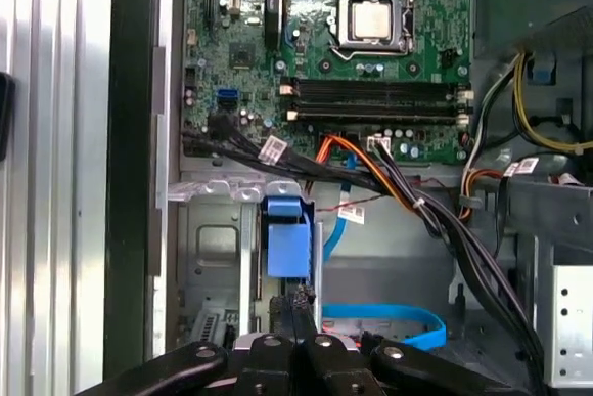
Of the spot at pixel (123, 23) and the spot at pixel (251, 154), the spot at pixel (123, 23) is higher.
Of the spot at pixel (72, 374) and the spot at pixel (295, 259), the spot at pixel (72, 374) is lower.
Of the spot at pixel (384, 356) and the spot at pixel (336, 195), the spot at pixel (336, 195) is lower.
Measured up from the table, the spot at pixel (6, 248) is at 0 inches.
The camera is 14 inches above the table.
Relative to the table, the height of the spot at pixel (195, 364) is 10 inches.
